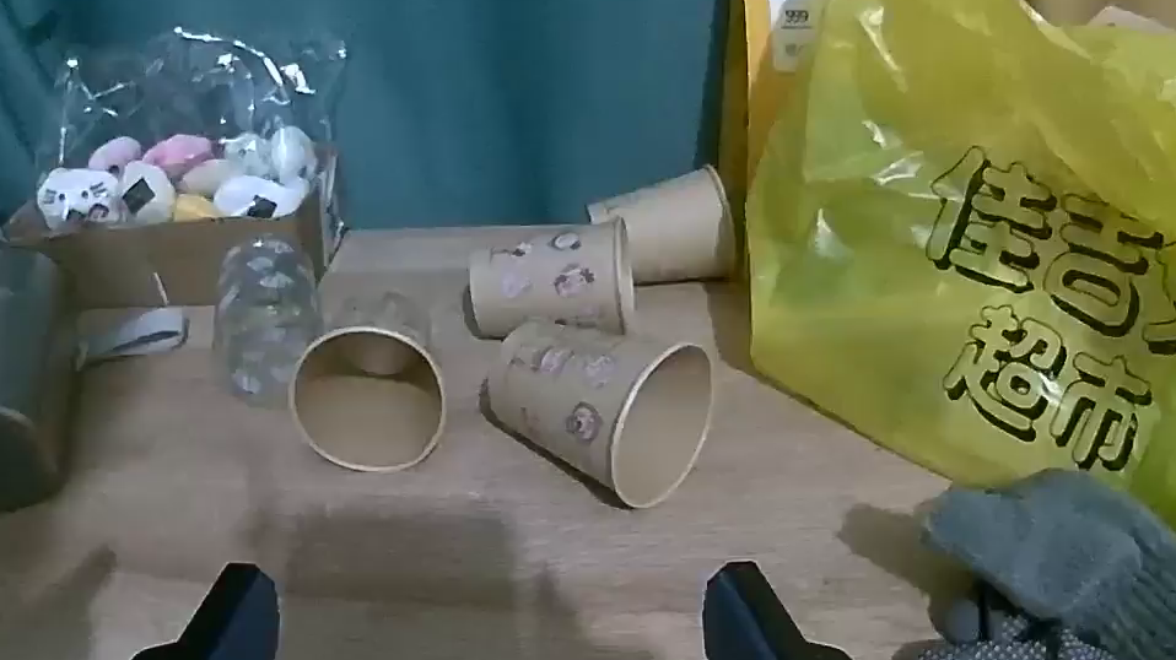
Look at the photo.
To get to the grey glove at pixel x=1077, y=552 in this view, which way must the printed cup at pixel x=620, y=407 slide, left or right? Right
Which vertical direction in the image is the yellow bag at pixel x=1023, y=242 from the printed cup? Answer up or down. Up
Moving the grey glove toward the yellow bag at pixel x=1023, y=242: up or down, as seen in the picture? Up
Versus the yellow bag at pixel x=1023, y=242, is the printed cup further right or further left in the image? Left
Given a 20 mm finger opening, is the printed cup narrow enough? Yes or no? No
